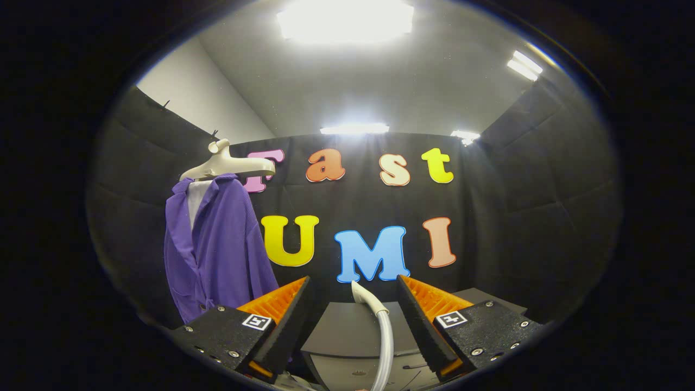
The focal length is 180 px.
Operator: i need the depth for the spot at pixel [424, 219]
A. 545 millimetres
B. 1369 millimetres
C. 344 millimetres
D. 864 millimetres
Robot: D
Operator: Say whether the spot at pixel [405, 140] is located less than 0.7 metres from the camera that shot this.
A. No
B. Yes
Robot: A
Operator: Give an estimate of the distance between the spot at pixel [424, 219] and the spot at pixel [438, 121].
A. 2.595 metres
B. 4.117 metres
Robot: A
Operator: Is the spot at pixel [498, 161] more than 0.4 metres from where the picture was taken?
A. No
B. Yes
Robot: B
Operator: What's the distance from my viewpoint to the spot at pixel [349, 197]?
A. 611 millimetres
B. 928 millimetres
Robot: B
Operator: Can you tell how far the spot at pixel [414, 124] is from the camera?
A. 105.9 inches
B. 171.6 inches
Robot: A
